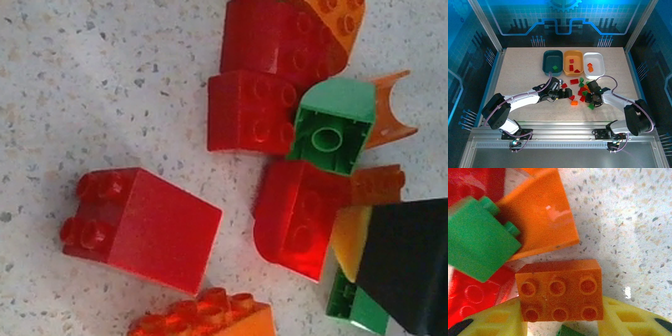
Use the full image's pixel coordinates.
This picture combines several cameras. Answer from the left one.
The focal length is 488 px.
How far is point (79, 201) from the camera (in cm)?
17.1
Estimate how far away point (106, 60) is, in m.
0.175
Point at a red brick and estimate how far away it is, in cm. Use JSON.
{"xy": [146, 229], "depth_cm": 15.2}
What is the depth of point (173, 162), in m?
0.196
